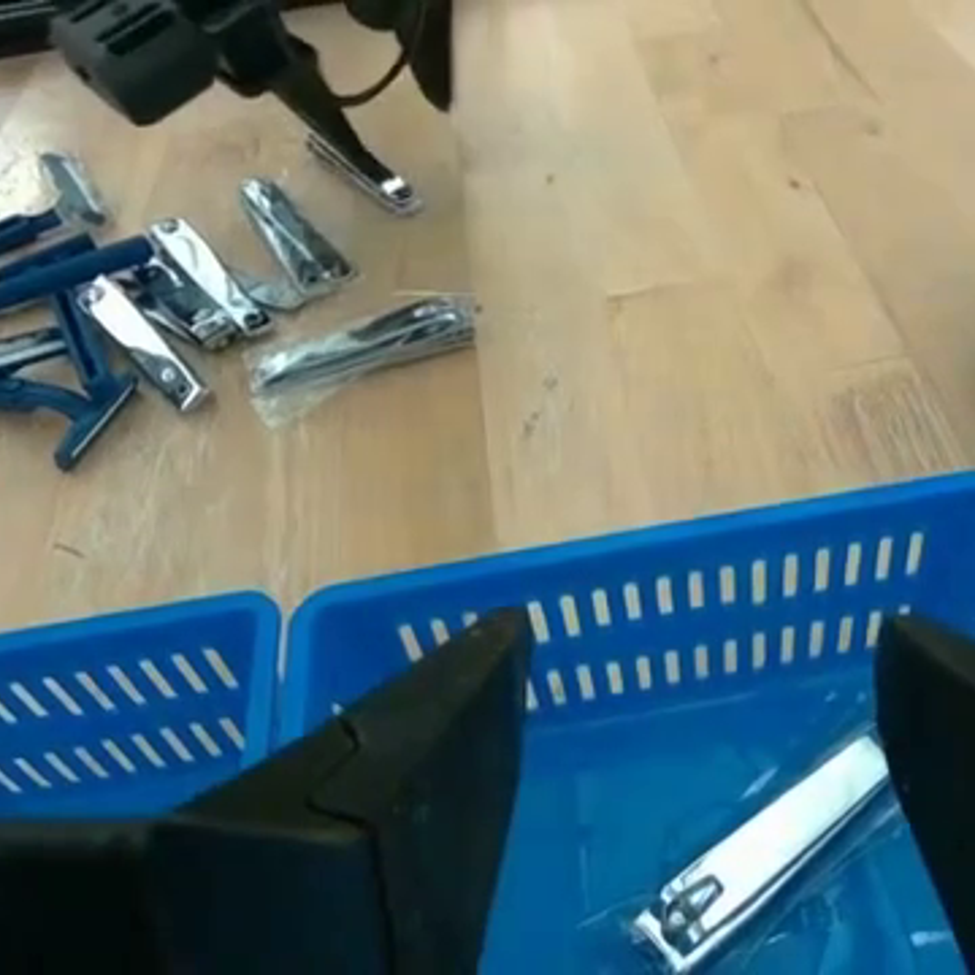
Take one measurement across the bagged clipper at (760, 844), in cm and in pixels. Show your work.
Real span ≈ 1.4 cm
Opposite edges: (741, 824), (791, 878)
Span in pixels = √((791 − 741)² + (878 − 824)²) = 74 px
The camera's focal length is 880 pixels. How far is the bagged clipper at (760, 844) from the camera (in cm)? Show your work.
Depth = focal length × real span / span in pixels = 880 × 1.4 / 74 = 16.6 cm
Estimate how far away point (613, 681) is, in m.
0.207
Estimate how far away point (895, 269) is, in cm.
31.3
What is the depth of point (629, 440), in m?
0.274
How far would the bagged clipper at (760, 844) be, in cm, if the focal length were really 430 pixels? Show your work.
Depth = focal length × real span / span in pixels = 430 × 1.4 / 74 = 8.1 cm
